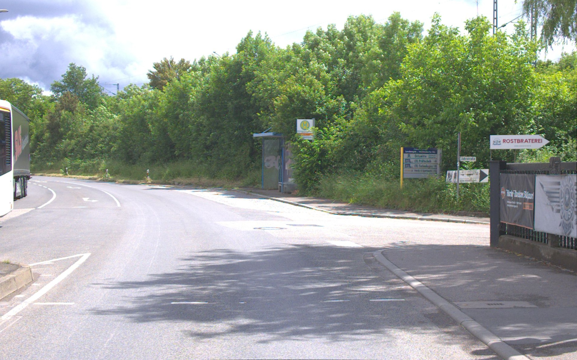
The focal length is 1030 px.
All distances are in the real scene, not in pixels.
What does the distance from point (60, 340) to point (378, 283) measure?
190 inches

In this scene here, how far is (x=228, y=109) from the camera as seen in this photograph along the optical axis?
62.5 m

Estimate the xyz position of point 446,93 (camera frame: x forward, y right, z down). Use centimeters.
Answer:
(3642, 566, -291)

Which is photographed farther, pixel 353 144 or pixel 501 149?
pixel 353 144

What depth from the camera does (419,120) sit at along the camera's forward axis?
38091mm

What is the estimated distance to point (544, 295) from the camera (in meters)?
11.0

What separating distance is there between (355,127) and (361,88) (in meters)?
2.19

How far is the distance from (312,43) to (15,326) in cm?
4416

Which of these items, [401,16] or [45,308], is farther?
[401,16]

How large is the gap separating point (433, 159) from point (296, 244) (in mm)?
18034

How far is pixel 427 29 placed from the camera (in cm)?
4169

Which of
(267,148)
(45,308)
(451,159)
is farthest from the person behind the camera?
(267,148)

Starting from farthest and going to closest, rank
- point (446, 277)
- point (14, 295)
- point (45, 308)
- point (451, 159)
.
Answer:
point (451, 159) > point (446, 277) > point (14, 295) > point (45, 308)

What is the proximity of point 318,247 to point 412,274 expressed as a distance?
5129mm

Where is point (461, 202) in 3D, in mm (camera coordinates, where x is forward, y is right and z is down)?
(33564, 5689, 844)

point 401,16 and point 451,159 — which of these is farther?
point 401,16

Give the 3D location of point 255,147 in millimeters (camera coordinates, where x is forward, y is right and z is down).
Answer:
(61171, -1855, -1725)

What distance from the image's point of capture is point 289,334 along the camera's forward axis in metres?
9.03

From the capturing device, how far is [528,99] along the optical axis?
35.6m

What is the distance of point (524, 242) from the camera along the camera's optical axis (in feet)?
52.4

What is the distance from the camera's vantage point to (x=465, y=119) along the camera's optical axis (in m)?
35.6

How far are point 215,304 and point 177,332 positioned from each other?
1.74 metres

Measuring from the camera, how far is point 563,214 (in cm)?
1403
